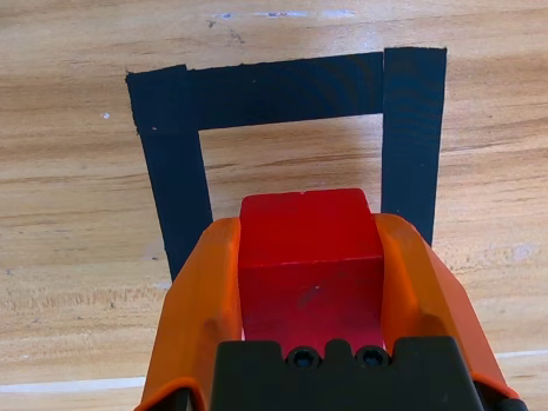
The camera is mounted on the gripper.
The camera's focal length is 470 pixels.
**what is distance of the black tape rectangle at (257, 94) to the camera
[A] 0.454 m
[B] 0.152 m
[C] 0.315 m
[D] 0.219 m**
[B] 0.152 m

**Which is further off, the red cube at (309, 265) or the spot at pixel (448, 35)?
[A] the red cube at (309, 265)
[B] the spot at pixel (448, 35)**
[B] the spot at pixel (448, 35)

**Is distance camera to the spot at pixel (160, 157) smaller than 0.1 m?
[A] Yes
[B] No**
[B] No

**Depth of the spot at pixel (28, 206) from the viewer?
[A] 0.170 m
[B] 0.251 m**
[A] 0.170 m

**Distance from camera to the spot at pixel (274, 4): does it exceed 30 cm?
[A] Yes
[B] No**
[B] No

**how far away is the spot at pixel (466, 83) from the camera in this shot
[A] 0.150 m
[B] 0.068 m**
[A] 0.150 m

